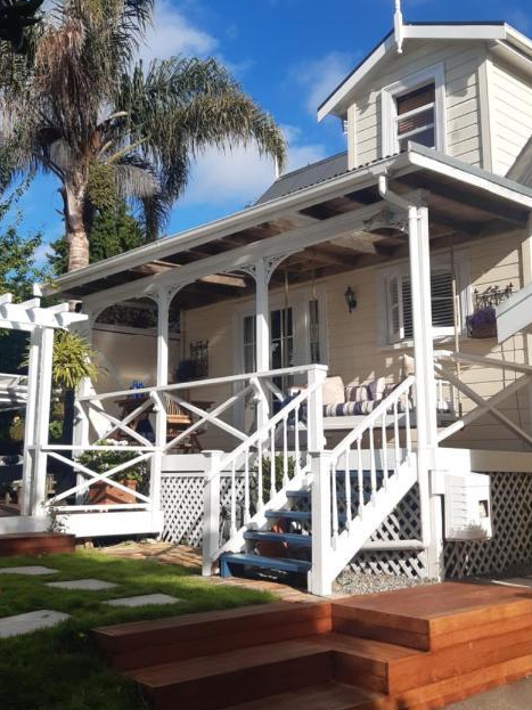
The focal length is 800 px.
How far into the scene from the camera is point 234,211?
31.9ft

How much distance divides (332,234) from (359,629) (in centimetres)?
484

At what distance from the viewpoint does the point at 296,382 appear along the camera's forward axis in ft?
38.9

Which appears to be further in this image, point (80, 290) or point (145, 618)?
point (80, 290)

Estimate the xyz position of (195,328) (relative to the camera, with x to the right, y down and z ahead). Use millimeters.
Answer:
(-1267, -474, 14251)

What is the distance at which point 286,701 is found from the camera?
15.1 ft

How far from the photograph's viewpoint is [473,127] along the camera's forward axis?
1060cm

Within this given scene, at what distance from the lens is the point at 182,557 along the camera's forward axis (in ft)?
28.8

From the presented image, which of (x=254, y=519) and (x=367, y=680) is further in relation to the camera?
(x=254, y=519)

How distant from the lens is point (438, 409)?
9389mm

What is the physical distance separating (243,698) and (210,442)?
869 cm

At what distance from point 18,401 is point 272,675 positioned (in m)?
14.5

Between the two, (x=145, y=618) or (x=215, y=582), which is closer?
(x=145, y=618)

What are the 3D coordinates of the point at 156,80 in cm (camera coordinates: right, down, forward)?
(-244, -612, 1743)

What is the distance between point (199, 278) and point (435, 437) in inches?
183

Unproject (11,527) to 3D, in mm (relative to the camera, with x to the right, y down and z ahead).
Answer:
(-2919, 1970, 9224)

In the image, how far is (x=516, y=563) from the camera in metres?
8.32

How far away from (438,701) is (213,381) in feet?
18.1

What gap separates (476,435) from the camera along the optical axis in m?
9.50

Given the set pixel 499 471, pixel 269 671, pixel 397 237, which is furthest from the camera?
pixel 397 237

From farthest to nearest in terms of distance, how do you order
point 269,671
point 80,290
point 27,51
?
point 80,290 > point 269,671 > point 27,51

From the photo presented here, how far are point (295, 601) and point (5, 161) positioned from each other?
13.2m

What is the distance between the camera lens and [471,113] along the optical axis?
10665 millimetres
